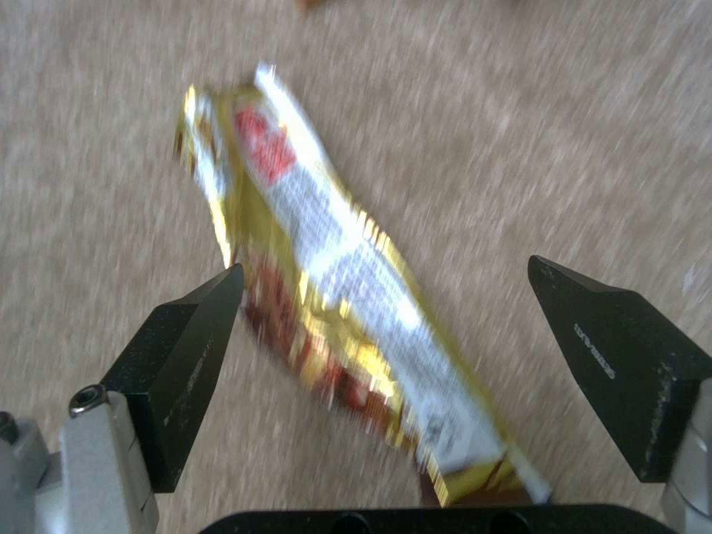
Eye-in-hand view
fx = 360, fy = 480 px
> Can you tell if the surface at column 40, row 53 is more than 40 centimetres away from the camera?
No
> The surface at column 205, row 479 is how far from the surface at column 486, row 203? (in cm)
17.3
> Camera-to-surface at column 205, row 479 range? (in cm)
15.6
